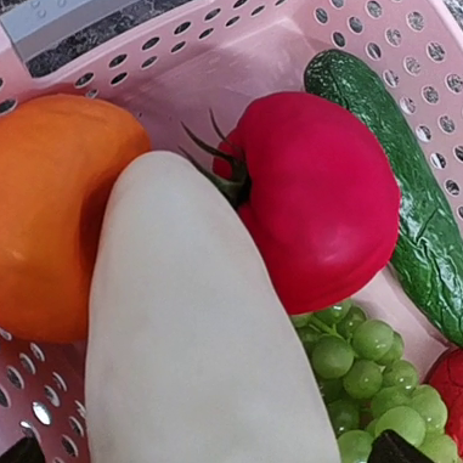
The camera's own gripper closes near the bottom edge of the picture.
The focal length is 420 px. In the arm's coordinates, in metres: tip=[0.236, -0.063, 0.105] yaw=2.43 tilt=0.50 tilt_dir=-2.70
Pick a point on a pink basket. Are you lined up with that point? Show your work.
Pink basket: pixel (236, 45)
Spot straight below the gripper: (209, 461)
Offset right in the image ~ 0.038 m
Offset up in the image ~ 0.154 m
Image right, in the arm's axes = (cos(yaw), sin(yaw)) = (cos(2.43), sin(2.43)) = (-0.757, 0.653)
Image up, in the arm's axes = (-sin(yaw), cos(yaw)) = (-0.653, -0.757)
Move = offset right * image right + offset up * image up = 0.038 * (-0.757, 0.653) + 0.154 * (-0.653, -0.757) = (-0.129, -0.092) m
New position = tip + move = (0.236, -0.063) + (-0.129, -0.092) = (0.107, -0.155) m
Distance to move = sqrt((-0.129)**2 + (-0.092)**2) = 0.158 m
Lined up (within 0.02 m)? 0.158 >= 0.02, so no
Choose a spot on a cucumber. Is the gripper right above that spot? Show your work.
Cucumber: pixel (433, 266)
Spot straight below the gripper: (209, 461)
Offset right in the image ~ 0.119 m
Offset up in the image ~ 0.043 m
Image right, in the arm's axes = (cos(yaw), sin(yaw)) = (cos(2.43), sin(2.43)) = (-0.757, 0.653)
Image up, in the arm's axes = (-sin(yaw), cos(yaw)) = (-0.653, -0.757)
Move = offset right * image right + offset up * image up = 0.119 * (-0.757, 0.653) + 0.043 * (-0.653, -0.757) = (-0.118, 0.045) m
New position = tip + move = (0.236, -0.063) + (-0.118, 0.045) = (0.118, -0.018) m
Distance to move = sqrt((-0.118)**2 + 0.045**2) = 0.126 m
Lined up (within 0.02 m)? 0.126 >= 0.02, so no
